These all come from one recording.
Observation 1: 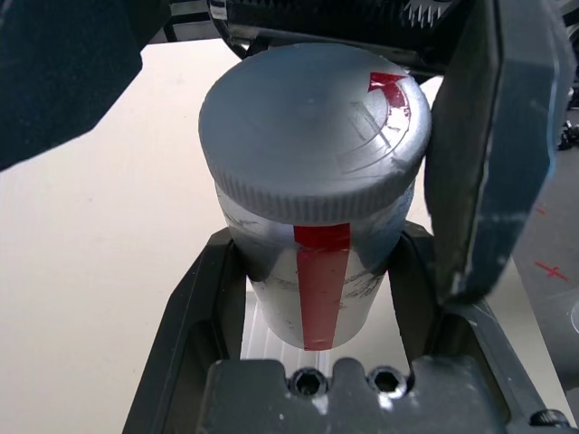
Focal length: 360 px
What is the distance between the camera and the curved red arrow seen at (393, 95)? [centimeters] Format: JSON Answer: {"result_cm": 8.2}
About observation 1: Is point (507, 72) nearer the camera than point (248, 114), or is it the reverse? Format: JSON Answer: {"result": "point (507, 72)"}
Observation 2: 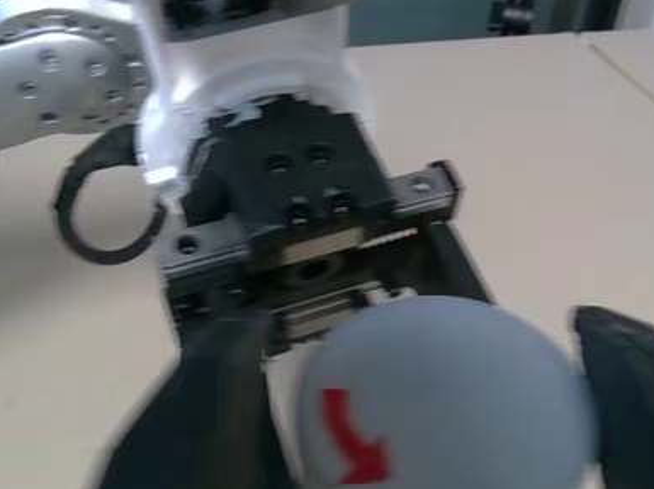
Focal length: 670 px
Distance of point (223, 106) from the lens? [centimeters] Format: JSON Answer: {"result_cm": 17.3}
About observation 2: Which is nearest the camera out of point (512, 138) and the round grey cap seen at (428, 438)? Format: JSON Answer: {"result": "round grey cap seen at (428, 438)"}
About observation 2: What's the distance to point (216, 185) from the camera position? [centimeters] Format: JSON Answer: {"result_cm": 17.0}
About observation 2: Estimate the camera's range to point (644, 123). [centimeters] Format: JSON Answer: {"result_cm": 66.2}
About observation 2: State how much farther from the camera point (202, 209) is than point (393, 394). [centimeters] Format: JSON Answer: {"result_cm": 6.6}
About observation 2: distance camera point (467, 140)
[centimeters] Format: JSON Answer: {"result_cm": 61.6}
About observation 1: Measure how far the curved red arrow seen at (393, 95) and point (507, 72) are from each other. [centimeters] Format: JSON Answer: {"result_cm": 3.1}
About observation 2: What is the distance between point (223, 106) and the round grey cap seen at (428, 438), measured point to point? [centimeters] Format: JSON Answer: {"result_cm": 10.5}
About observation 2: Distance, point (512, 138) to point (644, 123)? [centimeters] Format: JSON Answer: {"result_cm": 15.3}
